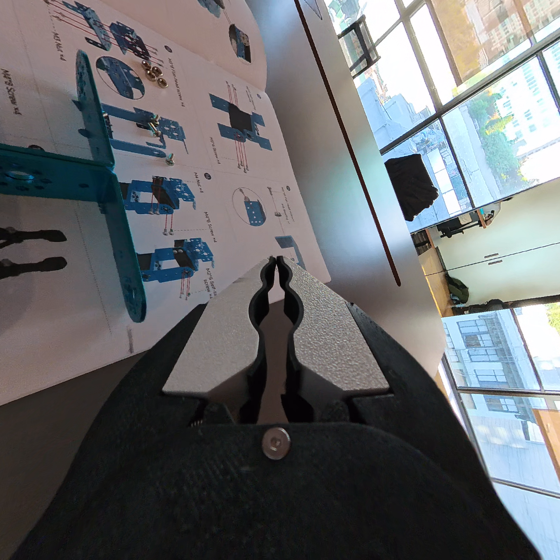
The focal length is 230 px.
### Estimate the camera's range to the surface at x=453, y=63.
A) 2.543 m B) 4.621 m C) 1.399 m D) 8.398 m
A

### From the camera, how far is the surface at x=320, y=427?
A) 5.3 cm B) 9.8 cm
A

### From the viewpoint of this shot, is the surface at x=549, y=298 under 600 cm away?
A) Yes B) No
A

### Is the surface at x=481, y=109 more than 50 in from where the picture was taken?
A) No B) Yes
B

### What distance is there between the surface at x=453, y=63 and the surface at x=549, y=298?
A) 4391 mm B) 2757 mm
B

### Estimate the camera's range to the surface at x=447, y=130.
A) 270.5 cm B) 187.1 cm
A

